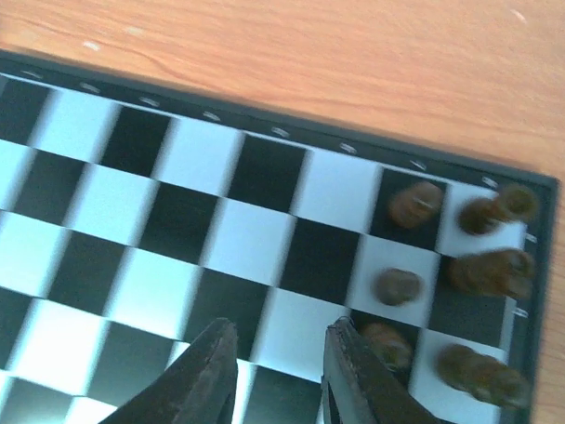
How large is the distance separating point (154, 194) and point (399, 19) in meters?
0.16

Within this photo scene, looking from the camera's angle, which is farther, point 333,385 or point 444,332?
point 444,332

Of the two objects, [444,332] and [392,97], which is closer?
[444,332]

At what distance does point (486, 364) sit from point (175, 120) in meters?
0.16

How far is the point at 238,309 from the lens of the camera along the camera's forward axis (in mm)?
151

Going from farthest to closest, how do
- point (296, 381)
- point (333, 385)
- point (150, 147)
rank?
point (150, 147) → point (296, 381) → point (333, 385)

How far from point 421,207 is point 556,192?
72mm

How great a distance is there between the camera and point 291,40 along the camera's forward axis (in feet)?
0.64

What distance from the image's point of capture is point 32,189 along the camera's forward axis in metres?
0.17

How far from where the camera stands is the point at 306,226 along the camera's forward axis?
15.7 cm

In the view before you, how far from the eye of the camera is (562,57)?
18.7cm

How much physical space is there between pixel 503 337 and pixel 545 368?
0.112ft

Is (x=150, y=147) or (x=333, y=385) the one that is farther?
(x=150, y=147)

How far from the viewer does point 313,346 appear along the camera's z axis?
14.7cm

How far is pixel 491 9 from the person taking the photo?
0.638ft

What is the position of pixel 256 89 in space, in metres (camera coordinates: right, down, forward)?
(-0.014, -0.064, 0.190)

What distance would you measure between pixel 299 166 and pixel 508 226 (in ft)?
0.30

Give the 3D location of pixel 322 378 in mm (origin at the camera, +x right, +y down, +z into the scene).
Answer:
(16, 66, 144)

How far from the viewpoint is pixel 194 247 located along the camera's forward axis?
6.18 inches

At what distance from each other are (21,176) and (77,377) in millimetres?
94

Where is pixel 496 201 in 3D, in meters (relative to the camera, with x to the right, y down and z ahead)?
(0.076, -0.004, 0.128)

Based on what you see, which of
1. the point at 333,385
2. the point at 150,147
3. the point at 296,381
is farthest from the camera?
the point at 150,147

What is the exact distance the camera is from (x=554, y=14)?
192mm
